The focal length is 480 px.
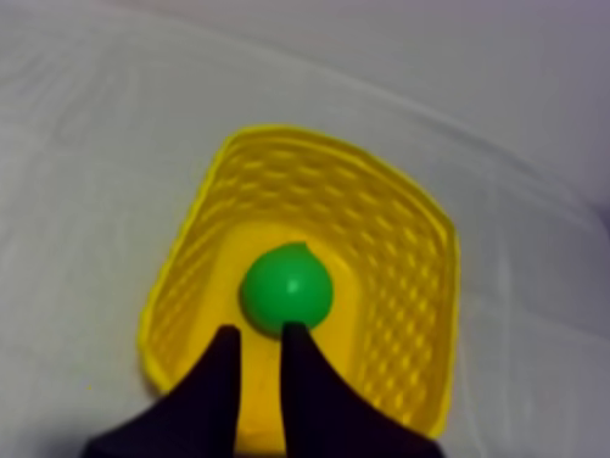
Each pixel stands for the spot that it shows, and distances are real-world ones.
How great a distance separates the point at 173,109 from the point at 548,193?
0.486m

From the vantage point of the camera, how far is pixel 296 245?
1.057 feet

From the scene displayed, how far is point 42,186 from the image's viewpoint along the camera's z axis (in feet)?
1.074

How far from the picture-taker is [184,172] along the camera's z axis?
38.4 centimetres

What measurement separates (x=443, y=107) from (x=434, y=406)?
0.392 metres

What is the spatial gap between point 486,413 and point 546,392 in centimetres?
8.9

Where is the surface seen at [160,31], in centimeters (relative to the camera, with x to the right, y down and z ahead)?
(-15.4, -21.3, 46.0)

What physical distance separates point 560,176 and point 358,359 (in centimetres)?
45.6

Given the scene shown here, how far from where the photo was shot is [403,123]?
0.522 metres

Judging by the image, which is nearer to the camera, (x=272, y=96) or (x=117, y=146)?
(x=117, y=146)

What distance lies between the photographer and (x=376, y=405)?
301 mm

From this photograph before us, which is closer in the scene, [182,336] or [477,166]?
[182,336]

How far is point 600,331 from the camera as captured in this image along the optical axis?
0.490m

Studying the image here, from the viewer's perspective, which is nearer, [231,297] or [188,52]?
[231,297]

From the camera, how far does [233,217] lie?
1.185 feet

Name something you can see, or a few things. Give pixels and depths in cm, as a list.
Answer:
- yellow basket (410, 244): 35.4 cm

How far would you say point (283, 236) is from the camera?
1.269 feet

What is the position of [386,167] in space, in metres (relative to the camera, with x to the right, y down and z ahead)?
(0.057, -0.043, 0.327)
